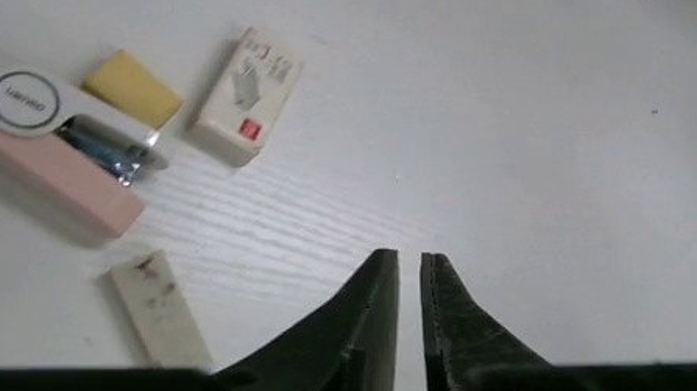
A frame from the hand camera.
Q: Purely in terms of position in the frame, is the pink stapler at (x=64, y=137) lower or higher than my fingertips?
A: higher
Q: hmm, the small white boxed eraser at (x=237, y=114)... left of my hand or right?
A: left
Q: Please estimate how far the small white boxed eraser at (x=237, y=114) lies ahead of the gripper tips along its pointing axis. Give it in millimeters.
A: 115
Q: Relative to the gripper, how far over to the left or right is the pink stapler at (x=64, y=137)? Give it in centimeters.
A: 12.8 left
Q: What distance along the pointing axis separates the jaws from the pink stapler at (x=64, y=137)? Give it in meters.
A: 0.075
